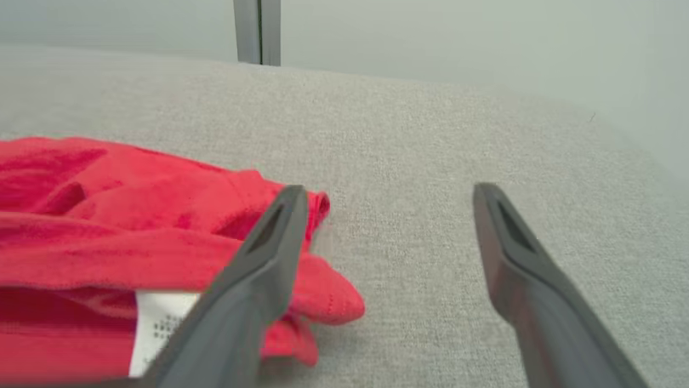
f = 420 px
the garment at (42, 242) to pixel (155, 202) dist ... 4 centimeters
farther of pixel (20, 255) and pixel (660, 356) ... pixel (660, 356)
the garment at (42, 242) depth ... 16 centimeters
